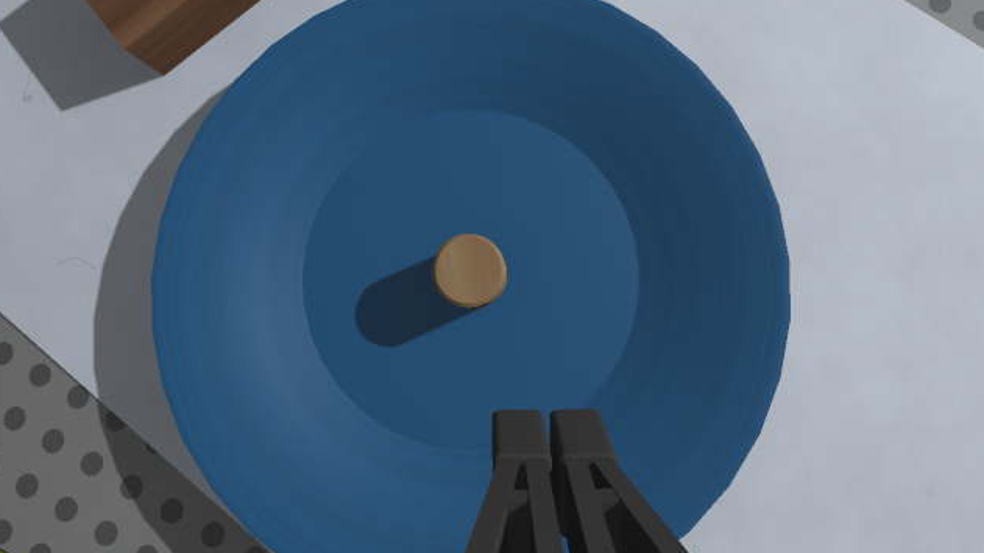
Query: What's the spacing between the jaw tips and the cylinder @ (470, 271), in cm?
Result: It measures 10.8 centimetres.
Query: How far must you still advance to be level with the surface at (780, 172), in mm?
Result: 138 millimetres from the fingertips.
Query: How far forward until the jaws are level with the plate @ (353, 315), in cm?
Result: About 12.9 centimetres, forward only.
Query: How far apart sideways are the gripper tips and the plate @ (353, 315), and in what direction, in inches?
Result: It comes to 2.2 inches to the left.
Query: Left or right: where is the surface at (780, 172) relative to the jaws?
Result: Easy: right.
